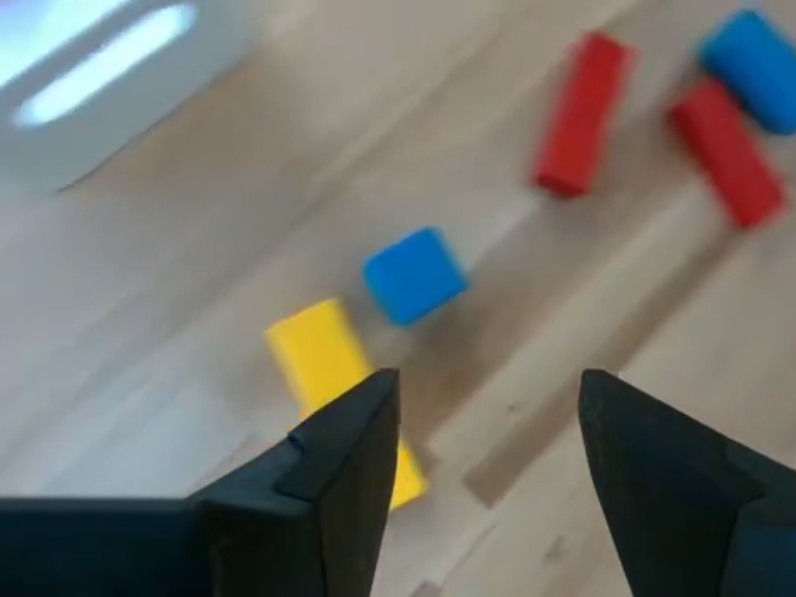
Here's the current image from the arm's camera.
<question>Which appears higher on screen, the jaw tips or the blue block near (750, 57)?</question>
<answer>The blue block near (750, 57)</answer>
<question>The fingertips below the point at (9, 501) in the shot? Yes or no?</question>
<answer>No</answer>
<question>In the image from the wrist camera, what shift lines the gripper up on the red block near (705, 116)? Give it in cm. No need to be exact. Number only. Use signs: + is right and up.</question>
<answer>(+12, +5)</answer>
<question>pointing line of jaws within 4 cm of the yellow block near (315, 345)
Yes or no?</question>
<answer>No</answer>
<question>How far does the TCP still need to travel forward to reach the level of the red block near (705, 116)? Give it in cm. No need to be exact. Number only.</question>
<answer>18</answer>
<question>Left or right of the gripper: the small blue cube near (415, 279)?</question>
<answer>left</answer>
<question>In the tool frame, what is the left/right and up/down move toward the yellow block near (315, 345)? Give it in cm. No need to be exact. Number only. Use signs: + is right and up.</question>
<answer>(-7, -4)</answer>
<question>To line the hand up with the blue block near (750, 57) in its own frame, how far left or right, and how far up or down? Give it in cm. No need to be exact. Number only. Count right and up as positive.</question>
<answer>(+14, +8)</answer>
